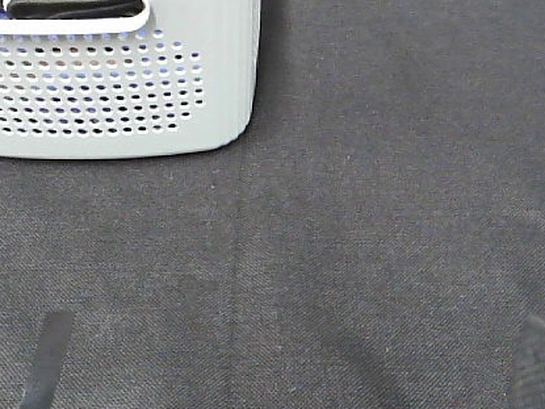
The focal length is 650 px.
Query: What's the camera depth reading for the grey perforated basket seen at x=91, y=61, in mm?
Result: about 386 mm
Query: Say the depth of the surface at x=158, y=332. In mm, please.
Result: about 384 mm
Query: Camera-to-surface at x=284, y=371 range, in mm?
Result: about 366 mm
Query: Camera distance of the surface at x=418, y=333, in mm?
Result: about 379 mm
